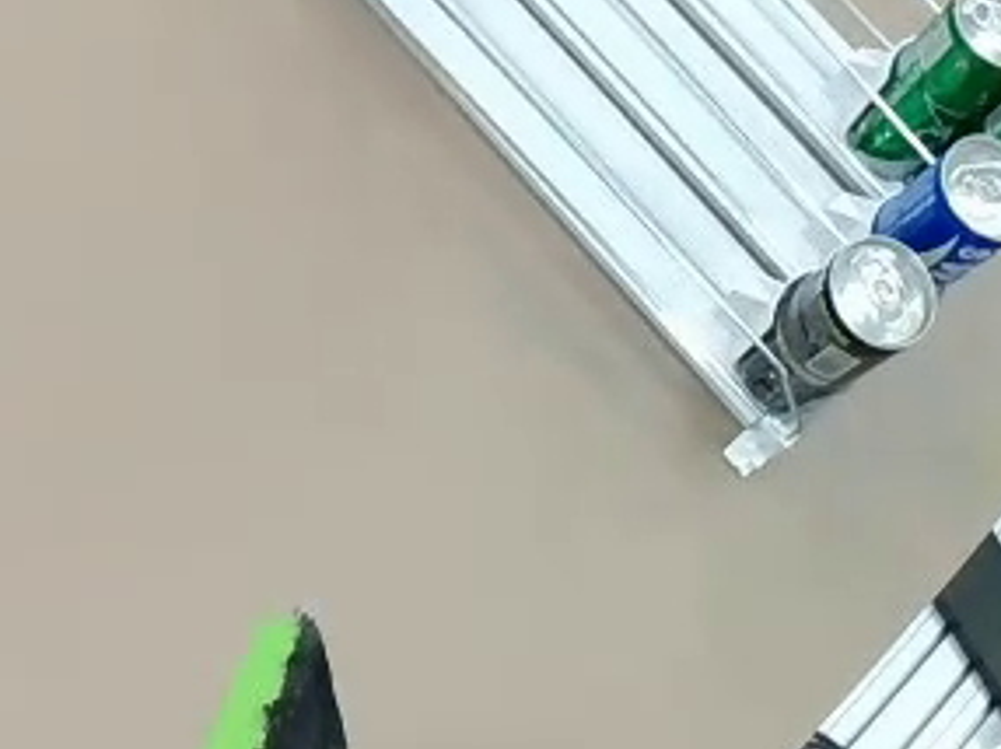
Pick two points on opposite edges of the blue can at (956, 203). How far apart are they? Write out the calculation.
True size ≈ 4.9 cm
Endpoints: (928, 169), (996, 253)
Size in pixels = √((996 - 928)² + (253 - 169)²) = 108 px
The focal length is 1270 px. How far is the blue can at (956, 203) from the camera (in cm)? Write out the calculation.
Distance from the camera = focal length · true size / size in pixels = 1270 · 4.9 / 108 = 57.6 cm
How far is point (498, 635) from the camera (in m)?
0.574
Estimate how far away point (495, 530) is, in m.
0.590
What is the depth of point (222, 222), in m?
0.608
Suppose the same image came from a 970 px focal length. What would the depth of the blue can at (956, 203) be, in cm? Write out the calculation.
Distance from the camera = focal length · true size / size in pixels = 970 · 4.9 / 108 = 44.0 cm
